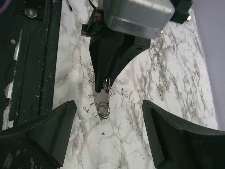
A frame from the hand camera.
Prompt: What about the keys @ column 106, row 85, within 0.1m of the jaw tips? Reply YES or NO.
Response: YES

